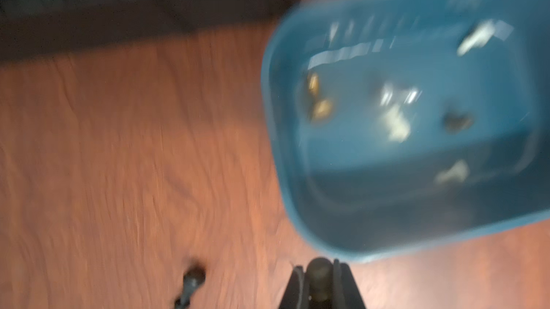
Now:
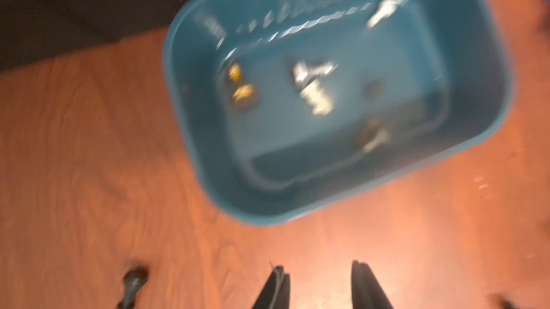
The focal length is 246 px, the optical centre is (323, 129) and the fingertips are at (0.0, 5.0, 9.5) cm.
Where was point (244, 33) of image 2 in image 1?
[330, 45]
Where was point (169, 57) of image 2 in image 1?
[267, 66]
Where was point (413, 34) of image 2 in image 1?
[506, 66]
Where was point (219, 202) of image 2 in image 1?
[291, 216]
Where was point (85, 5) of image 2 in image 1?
[184, 3]
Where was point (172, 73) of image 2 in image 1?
[268, 82]
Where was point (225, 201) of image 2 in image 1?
[296, 216]
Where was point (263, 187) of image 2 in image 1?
[326, 206]
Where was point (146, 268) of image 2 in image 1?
[203, 268]
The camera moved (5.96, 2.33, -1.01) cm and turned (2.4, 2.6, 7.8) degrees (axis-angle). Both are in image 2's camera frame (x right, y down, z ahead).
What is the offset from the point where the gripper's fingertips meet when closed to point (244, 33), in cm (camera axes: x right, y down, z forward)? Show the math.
Match in image 1: (330, 45)
Lens distortion: small
Without the rotation = (330, 45) rotated by (-2.4, -2.6, -7.8) degrees = (308, 57)
Shift in x = 308 − 244 = 64 px
Pixels from centre = 308 − 323 = -15 px
Depth = (focal length × move right − pixels from centre × move ahead) ÷ shift = (246 × 5.96 − (-15) × (-1.01)) ÷ 64 = (1466.16 − 15.15) ÷ 64 = 1451.01 ÷ 64 = 22.7 cm
Right of the camera ≈ -7.3 cm
Down from the camera ≈ -8.3 cm
Offset = (right, down, depth) − fingertips = (-7.3, -8.3, 22.7) − (0.0, 5.0, 9.5) = (-7.3, -13.3, 13.2) cm
Would the fingertips close on that exact spot? no
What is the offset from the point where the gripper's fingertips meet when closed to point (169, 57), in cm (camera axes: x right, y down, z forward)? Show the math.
Match in image 1: (267, 66)
Lens distortion: small
Without the rotation = (267, 66) rotated by (-2.4, -2.6, -7.8) degrees = (248, 85)
Shift in x = 248 − 169 = 79 px
Pixels from centre = 248 − 323 = -75 px
Depth = (focal length × move right − pixels from centre × move ahead) ÷ shift = (246 × 5.96 − (-75) × (-1.01)) ÷ 79 = (1466.16 − 75.75) ÷ 79 = 1390.41 ÷ 79 = 17.6 cm
Right of the camera ≈ -11.0 cm
Down from the camera ≈ -4.8 cm
Offset = (right, down, depth) − fingertips = (-11.0, -4.8, 17.6) − (0.0, 5.0, 9.5) = (-11.0, -9.8, 8.1) cm
Would the fingertips close on that exact spot? no
